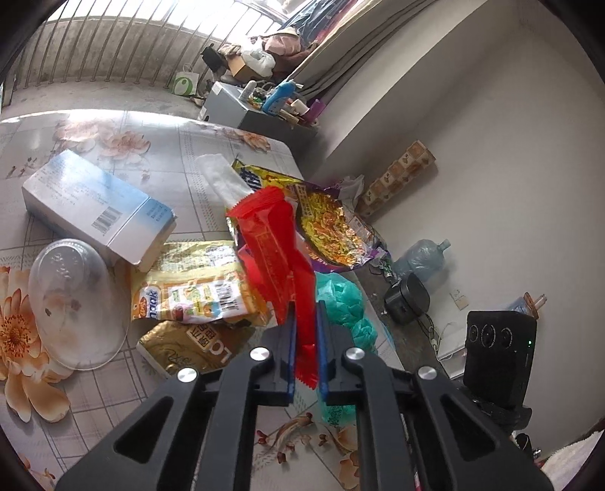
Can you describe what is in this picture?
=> A black gripper holds a red wrapper over a flower-patterned table with a box, a clear plastic lid or bowl and several packets, in a cluttered room.
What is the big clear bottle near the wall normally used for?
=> Holding drinking water
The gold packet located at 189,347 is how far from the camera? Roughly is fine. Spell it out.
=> five inches
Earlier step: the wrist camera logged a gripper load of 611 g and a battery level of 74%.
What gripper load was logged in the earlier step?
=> 611 g
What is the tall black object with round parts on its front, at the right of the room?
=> A speaker
